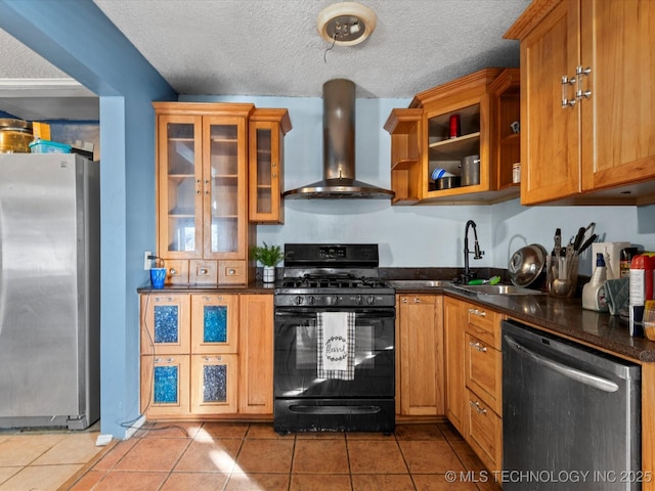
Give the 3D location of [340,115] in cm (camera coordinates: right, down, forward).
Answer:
(10, -100, 262)

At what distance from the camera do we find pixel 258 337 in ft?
7.29

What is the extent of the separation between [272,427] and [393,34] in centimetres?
255

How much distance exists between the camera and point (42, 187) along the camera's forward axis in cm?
208

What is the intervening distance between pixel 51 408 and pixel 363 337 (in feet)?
6.51

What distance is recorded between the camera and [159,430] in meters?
2.16

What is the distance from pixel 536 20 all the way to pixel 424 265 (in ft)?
5.92

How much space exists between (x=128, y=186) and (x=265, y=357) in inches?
54.2

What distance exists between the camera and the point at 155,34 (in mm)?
2020

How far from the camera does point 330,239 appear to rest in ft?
9.43

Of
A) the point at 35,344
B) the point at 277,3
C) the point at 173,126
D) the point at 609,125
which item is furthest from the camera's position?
the point at 173,126

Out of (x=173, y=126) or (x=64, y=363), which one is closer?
(x=64, y=363)

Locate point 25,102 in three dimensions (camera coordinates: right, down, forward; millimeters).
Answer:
(-2540, -1199, 2867)

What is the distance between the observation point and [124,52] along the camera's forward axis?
2.05 m

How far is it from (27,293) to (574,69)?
3057 millimetres

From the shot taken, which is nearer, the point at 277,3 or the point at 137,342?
the point at 277,3

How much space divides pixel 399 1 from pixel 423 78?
2.91 ft

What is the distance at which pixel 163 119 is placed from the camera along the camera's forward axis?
2.46m

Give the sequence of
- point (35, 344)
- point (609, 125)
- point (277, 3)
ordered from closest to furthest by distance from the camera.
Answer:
point (609, 125) < point (277, 3) < point (35, 344)

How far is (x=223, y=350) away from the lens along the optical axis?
2236mm

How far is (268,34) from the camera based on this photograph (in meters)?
2.01

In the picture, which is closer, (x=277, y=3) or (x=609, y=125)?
(x=609, y=125)

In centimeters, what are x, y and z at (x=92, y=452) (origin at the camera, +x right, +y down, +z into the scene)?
(-133, 118, 194)
